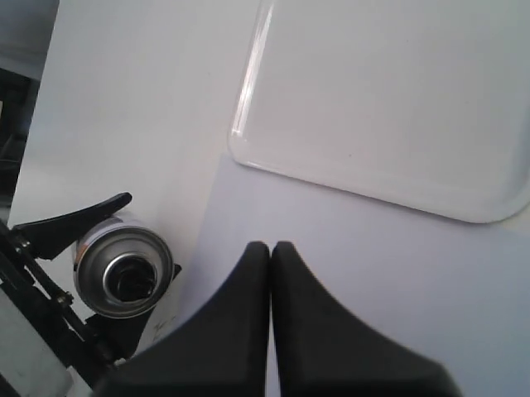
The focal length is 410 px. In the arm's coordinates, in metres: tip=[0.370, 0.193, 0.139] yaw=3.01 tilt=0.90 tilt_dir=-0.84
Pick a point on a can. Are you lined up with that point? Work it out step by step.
Can: at (124, 268)
Spot straight below the gripper: (453, 279)
Gap right in the image ~ -0.179 m
Gap up in the image ~ 0.001 m
Image right, in the arm's axes = (cos(yaw), sin(yaw)) = (cos(3.01), sin(3.01)) = (-0.991, 0.131)
Image up, in the arm's axes = (-sin(yaw), cos(yaw)) = (-0.131, -0.991)
Move = gap right * image right + gap up * image up = -0.179 * (-0.991, 0.131) + 0.001 * (-0.131, -0.991) = (0.177, -0.024) m
Target = tip + move = (0.370, 0.193) + (0.177, -0.024) = (0.547, 0.169) m
Distance to move = sqrt(0.177**2 + (-0.024)**2) = 0.179 m
Lined up (within 0.02 m)? 0.179 >= 0.02, so no
